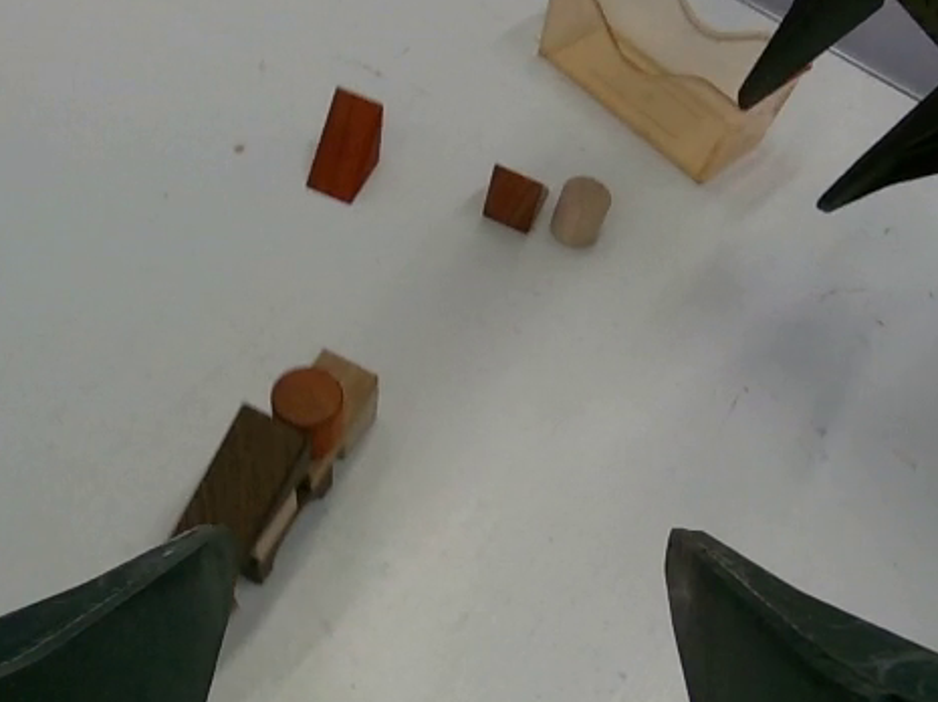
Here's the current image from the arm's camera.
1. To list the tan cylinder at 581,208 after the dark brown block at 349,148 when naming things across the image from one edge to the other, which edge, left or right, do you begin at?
Left.
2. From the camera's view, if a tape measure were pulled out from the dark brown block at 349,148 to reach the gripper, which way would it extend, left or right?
Right.
